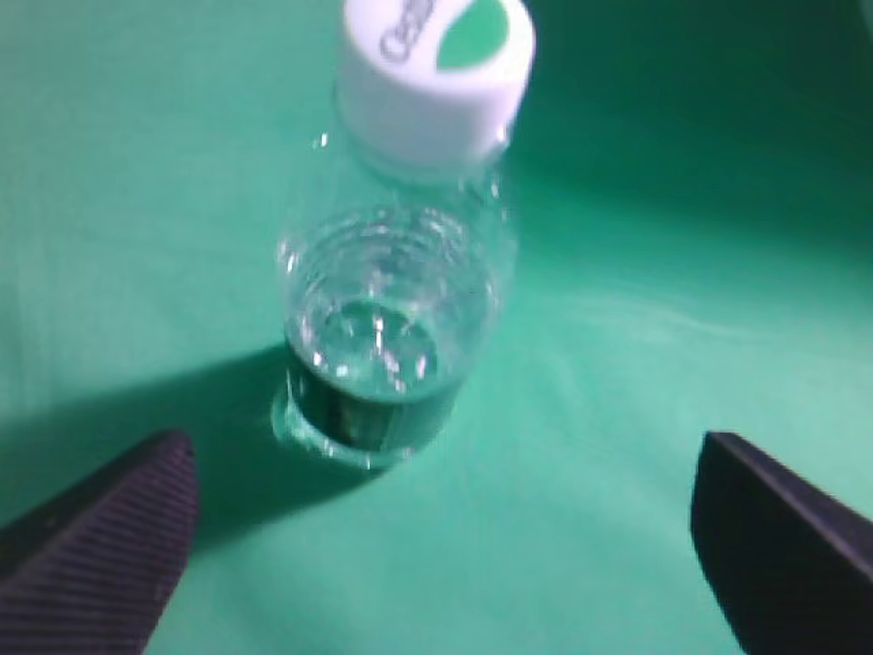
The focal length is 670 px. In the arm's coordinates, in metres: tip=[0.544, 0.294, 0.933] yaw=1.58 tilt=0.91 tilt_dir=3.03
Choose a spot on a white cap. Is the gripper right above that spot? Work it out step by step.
White cap: pixel (434, 71)
Where the gripper would land: (383, 588)
Error right in the image: about -0.010 m (measured parallel to the ground, though from here the point appears right of the landing spot)
Error up in the image: about 0.054 m
Image right, in the arm's axes = (cos(yaw), sin(yaw)) = (cos(1.58), sin(1.58)) = (-0.009, 1.000)
Image up, in the arm's axes = (-sin(yaw), cos(yaw)) = (-1.000, -0.009)
Move = error right * image right + error up * image up = -0.010 * (-0.009, 1.000) + 0.054 * (-1.000, -0.009) = (-0.054, -0.010) m
New position = tip + move = (0.544, 0.294) + (-0.054, -0.010) = (0.490, 0.284) m
Length of the move = sqrt((-0.054)^2 + (-0.010)^2) = 0.055 m
Lined up (within 0.02 m)? 0.055 >= 0.02, so no
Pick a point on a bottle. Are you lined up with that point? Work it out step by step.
Bottle: pixel (398, 246)
Where the gripper would land: (383, 588)
Error right in the image: about -0.011 m (measured parallel to the ground, though from here the point appears right of the landing spot)
Error up in the image: about 0.053 m
Image right, in the arm's axes = (cos(yaw), sin(yaw)) = (cos(1.58), sin(1.58)) = (-0.009, 1.000)
Image up, in the arm's axes = (-sin(yaw), cos(yaw)) = (-1.000, -0.009)
Move = error right * image right + error up * image up = -0.011 * (-0.009, 1.000) + 0.053 * (-1.000, -0.009) = (-0.053, -0.011) m
New position = tip + move = (0.544, 0.294) + (-0.053, -0.011) = (0.491, 0.283) m
Length of the move = sqrt((-0.053)^2 + (-0.011)^2) = 0.054 m
Lined up (within 0.02 m)? 0.054 >= 0.02, so no
